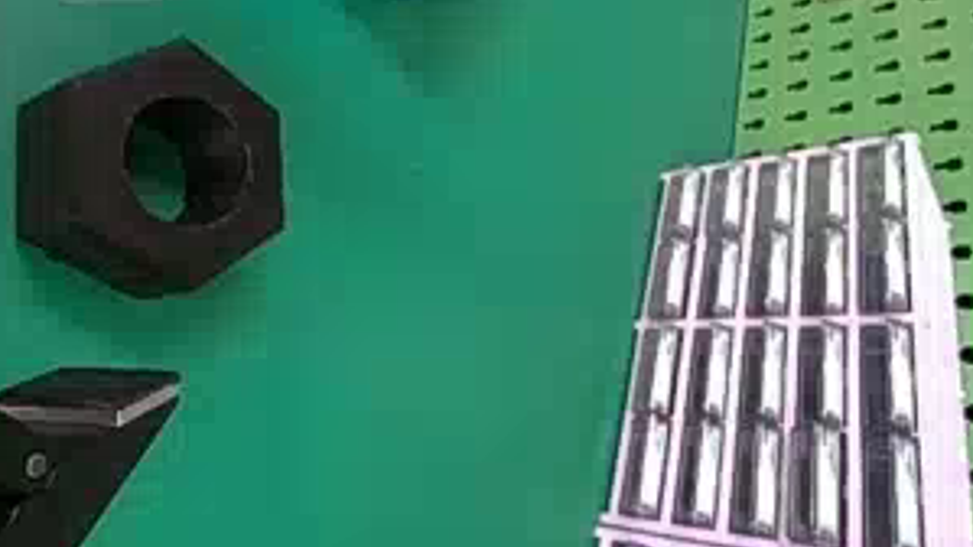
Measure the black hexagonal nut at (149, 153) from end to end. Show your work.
Real size ≈ 9.1 cm
Edges: (149, 50), (149, 294)
Apparent size = 294 - 50 = 244 px
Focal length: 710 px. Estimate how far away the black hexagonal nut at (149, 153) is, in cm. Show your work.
Depth = focal length × real size / apparent size = 710 × 9.1 / 244 = 26.5 cm
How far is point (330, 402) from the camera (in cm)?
35.5
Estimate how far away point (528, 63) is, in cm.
54.0
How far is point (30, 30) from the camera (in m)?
0.267
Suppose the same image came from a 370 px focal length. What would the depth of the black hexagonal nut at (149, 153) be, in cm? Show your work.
Depth = focal length × real size / apparent size = 370 × 9.1 / 244 = 13.8 cm
